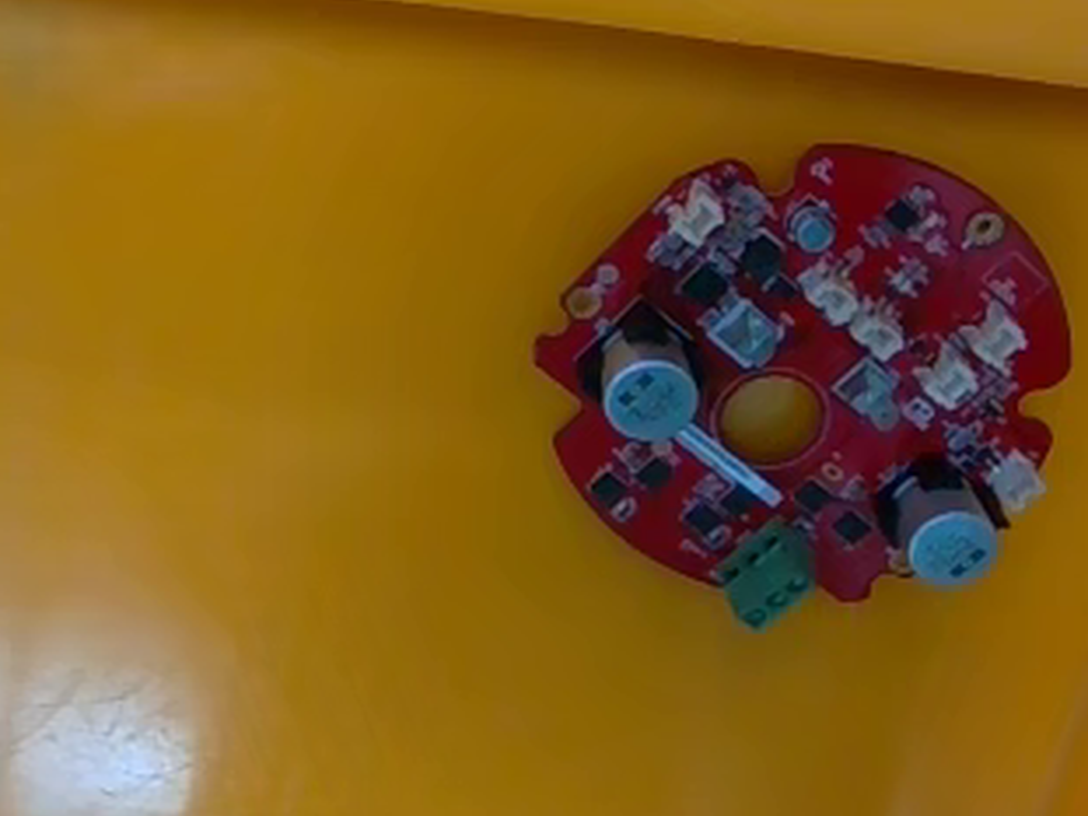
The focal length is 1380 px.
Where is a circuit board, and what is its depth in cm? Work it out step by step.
Pixel: (907, 313)
Edges: (575, 483), (1040, 256)
Apparent size = sqrt((1040 - 575)^2 + (483 - 256)^2) = 517 px
True size: about 9.1 cm
Depth = focal length * true size / apparent size = 1380 * 9.1 / 517 = 24.3 cm
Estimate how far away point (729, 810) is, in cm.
29.2
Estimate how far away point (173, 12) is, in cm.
23.4
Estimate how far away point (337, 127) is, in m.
0.241
